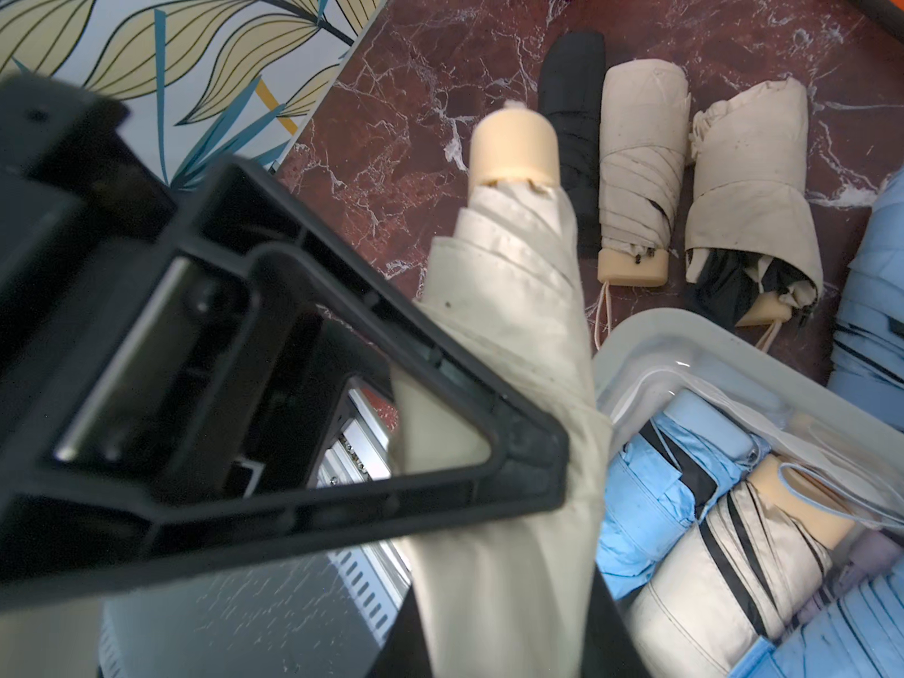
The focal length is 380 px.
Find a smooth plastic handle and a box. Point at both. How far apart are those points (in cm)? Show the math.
Smooth plastic handle: pixel (515, 147), depth ≈ 9.1 cm
Box: pixel (645, 346), depth ≈ 18.5 cm
Gap in the image plane ≈ 8.1 cm
Depth gap = 18.5 - 9.1 = 9.4 cm
Straight-line distance = √(gap in the image plane² + depth gap²) = √(8.1² + 9.4²) = 12.4 cm
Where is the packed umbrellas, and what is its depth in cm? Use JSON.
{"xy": [733, 564], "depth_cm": 23.5}
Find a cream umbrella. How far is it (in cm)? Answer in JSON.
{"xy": [511, 329], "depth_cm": 7.7}
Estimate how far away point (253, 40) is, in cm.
48.5
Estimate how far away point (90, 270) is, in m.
0.051
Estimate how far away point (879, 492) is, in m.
0.200
